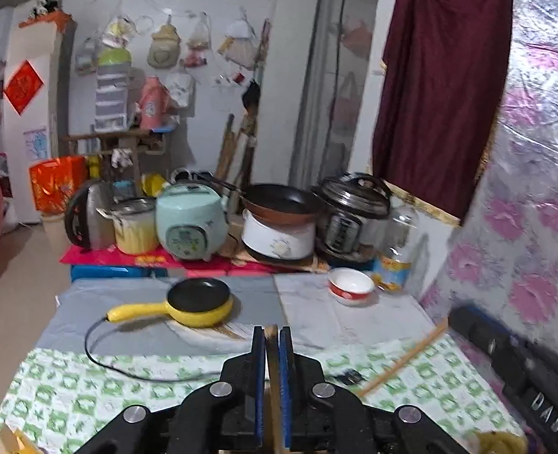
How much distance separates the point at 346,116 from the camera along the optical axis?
221.8cm

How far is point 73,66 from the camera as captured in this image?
151.9cm

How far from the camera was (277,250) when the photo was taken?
0.797 metres

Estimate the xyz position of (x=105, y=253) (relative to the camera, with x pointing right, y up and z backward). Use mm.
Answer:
(-563, -68, -775)

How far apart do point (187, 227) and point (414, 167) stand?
73.9 cm

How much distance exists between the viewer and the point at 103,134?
154.3 centimetres

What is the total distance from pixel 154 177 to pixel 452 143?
6.112ft

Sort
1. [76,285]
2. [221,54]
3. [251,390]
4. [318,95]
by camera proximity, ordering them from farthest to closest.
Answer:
[318,95] → [221,54] → [76,285] → [251,390]

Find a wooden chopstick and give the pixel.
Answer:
(273, 388)

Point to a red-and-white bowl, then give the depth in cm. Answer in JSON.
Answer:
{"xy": [351, 285], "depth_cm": 68.6}

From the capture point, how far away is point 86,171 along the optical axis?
1538 mm

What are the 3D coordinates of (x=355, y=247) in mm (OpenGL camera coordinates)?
(241, -61, -858)

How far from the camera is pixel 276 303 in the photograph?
0.671m

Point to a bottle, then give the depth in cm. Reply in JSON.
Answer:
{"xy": [397, 248], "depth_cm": 73.0}

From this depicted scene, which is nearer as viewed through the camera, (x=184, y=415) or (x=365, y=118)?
(x=184, y=415)

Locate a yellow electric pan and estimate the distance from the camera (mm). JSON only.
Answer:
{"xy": [199, 304], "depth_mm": 563}

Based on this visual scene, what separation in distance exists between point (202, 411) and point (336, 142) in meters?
2.424

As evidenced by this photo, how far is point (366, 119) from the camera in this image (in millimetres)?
1135

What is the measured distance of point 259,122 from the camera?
2041mm

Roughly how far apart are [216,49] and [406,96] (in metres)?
1.645

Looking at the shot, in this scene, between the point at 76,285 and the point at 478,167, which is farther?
the point at 76,285
